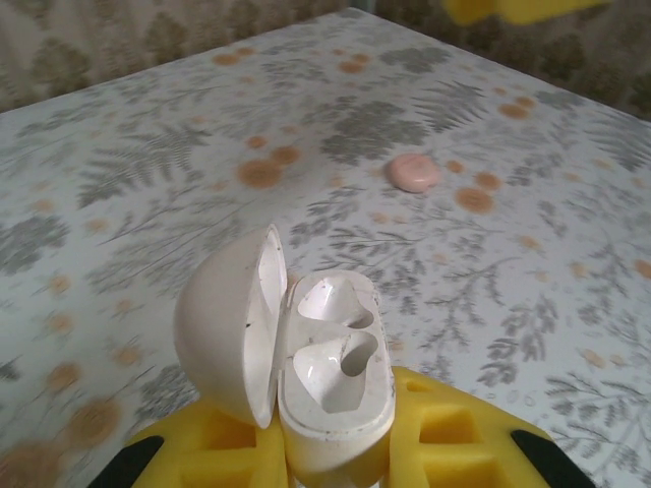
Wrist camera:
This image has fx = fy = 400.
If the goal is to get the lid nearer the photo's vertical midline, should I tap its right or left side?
left
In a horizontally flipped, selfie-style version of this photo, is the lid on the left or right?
right
